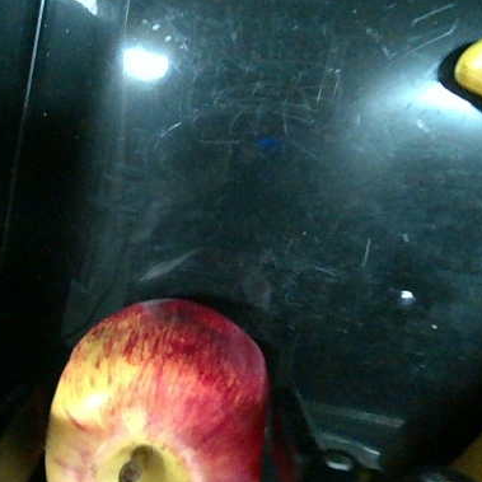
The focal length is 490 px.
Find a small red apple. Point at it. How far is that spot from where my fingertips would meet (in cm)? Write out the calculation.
Where the fingertips would meet: pixel (156, 423), depth ≈ 16.4 cm
Small red apple: pixel (153, 448), depth ≈ 12.7 cm
Ahead = object depth - fingertip depth = 12.7 - 16.4 = -3.7 cm
Right of the fingertips ≈ 0.2 cm
Down from the fingertips ≈ -0.8 cm
Total distance = sqrt(ahead^2 + right^2 + down^2) = sqrt((-3.7)^2 + 0.2^2 + (-0.8)^2) = 3.8 cm
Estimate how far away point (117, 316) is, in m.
0.15
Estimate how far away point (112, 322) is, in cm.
14.6
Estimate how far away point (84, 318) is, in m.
0.19
